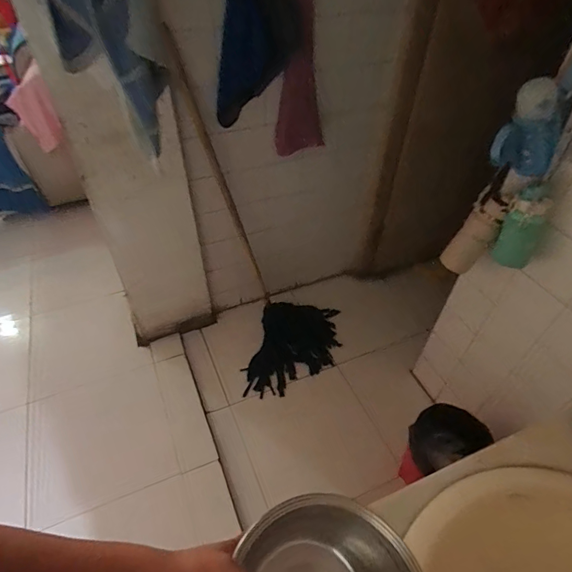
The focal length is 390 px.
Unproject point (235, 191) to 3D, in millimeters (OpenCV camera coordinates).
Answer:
(-191, -358, 1470)

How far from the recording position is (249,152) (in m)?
1.345

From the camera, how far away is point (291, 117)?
4.216 ft

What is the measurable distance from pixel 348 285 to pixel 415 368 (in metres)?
0.536

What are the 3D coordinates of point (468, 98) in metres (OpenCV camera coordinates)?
(0.660, -0.675, 1.432)

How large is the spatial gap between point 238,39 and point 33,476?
155.9 centimetres

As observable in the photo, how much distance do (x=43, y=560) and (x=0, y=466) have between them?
1.346 metres

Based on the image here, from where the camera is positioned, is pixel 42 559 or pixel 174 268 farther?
pixel 174 268

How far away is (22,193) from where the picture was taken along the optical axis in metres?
1.946

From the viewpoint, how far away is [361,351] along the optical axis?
5.535 ft

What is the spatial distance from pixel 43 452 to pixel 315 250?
4.493 feet

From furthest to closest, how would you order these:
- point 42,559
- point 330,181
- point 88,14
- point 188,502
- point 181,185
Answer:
point 330,181 → point 181,185 → point 188,502 → point 88,14 → point 42,559

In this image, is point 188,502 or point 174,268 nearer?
point 188,502

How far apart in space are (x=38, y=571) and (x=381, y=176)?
63.37 inches

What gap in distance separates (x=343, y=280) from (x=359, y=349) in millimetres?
388

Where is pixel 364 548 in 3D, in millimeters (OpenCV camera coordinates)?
(98, 328, 482)

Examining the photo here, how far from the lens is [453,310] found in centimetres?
128.7

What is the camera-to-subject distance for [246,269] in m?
1.684

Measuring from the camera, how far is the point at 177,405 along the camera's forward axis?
1509mm

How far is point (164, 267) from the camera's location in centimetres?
164.1

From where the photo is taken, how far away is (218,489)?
1282mm

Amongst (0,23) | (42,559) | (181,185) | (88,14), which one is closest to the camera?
(42,559)

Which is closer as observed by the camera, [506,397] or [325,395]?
[506,397]
